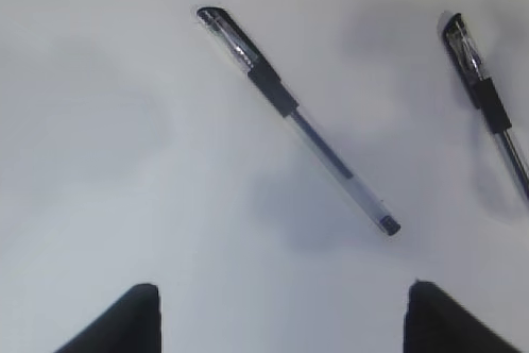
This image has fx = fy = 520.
What two moves in the plane perpendicular to the gripper's axis would put the TCP in line with the pen at x=216, y=18? Tell me briefly.
0.033 meters left and 0.055 meters up.

How far from the camera would you say the pen at x=216, y=18 is? Tell me briefly.
Approximately 0.261 meters.

